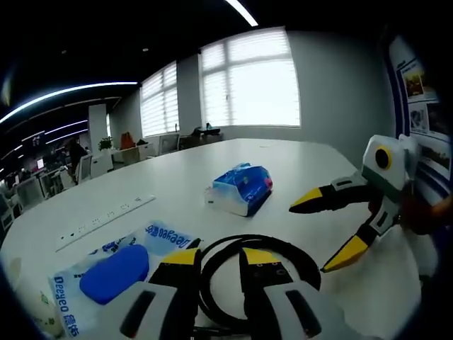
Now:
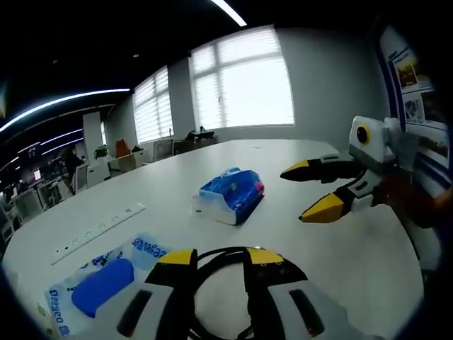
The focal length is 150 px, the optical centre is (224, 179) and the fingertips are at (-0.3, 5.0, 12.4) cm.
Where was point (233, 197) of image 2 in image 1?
[245, 190]
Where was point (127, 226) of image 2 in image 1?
[138, 214]
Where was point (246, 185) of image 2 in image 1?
[257, 180]
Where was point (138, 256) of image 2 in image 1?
[153, 242]
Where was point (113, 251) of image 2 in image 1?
[125, 237]
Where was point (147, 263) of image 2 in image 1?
[163, 249]
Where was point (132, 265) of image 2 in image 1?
[146, 251]
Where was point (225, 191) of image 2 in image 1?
[238, 184]
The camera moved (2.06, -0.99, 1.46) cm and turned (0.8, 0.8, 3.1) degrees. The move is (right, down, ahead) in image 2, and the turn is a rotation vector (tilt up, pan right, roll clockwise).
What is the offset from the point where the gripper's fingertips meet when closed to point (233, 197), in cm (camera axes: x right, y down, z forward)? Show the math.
Match in image 1: (245, 190)
Lens distortion: small
Without the rotation = (245, 190) rotated by (-0.8, -0.8, -3.1) degrees = (244, 191)
Shift in x = 244 - 233 = 11 px
Pixels from centre = 244 - 224 = 20 px
Depth = (focal length · move right - pixels from centre · move ahead) / shift = (150 · 2.06 - 20 · 1.46) / 11 = (309 - 29.2) / 11 = 279.8 / 11 = 25.4 cm
Right of the camera = (x - centre x) · depth / focal length = (233 - 224) · 25.4 / 150 = 1.5 cm
Down from the camera = (y - centre y) · depth / focal length = (197 - 179) · 25.4 / 150 = 3.0 cm
Offset = (right, down, depth) - fingertips = (1.5, 3.0, 25.4) - (-0.3, 5.0, 12.4) = (1.8, -2.0, 13.0) cm
If I closed now, would that point be between the fingertips? no
